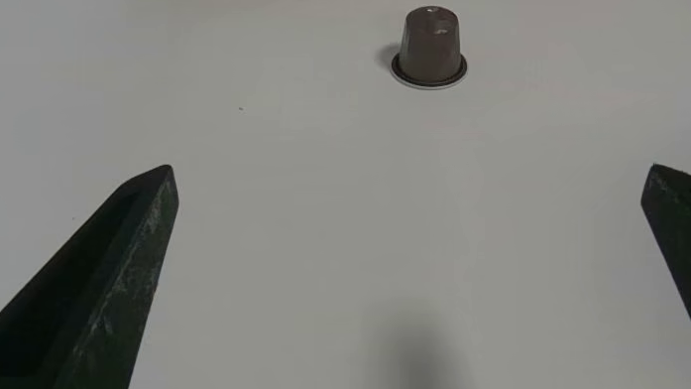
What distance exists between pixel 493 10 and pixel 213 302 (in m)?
0.252

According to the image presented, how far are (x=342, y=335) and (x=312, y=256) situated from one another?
40 millimetres

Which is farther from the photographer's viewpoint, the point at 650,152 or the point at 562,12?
the point at 562,12

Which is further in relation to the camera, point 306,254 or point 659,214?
point 306,254

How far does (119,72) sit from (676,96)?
303 millimetres

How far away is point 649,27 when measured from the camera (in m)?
0.370

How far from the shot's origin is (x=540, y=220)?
27.5cm

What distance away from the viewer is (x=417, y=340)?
0.240m

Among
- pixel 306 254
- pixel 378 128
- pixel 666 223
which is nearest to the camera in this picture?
pixel 666 223

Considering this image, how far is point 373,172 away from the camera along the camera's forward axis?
30.1 centimetres

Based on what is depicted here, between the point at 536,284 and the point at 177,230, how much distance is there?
154 mm

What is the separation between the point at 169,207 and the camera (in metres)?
0.143

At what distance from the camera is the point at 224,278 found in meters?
0.264

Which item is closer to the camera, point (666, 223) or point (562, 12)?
point (666, 223)

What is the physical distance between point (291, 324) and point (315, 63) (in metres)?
0.170

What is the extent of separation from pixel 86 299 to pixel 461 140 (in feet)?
0.776

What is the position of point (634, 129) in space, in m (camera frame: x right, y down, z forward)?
(0.142, -0.032, 0.312)

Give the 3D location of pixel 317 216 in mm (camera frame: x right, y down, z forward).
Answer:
(-12, 10, 284)

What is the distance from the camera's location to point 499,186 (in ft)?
0.953

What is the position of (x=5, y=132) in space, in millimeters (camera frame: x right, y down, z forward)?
(-178, -32, 334)

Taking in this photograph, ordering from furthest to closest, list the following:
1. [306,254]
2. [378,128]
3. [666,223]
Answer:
[378,128] > [306,254] > [666,223]

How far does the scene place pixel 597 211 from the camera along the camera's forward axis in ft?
0.910

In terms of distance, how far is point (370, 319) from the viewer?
9.74 inches
